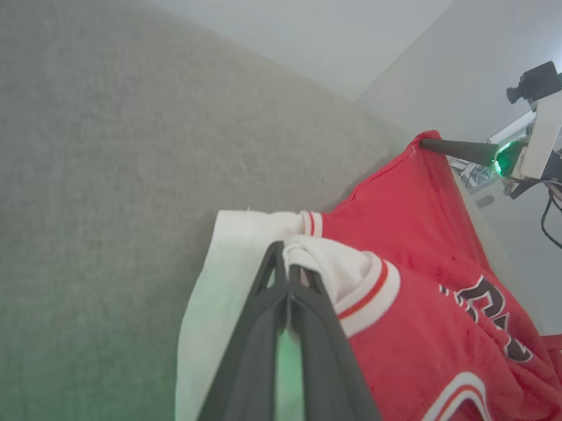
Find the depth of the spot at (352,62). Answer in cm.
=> 58.4 cm from the camera.
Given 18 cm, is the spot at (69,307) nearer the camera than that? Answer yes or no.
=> yes
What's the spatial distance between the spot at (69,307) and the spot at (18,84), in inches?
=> My estimate is 3.6 in.
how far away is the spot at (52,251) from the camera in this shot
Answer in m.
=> 0.093 m or so.
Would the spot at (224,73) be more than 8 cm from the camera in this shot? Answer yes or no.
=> yes
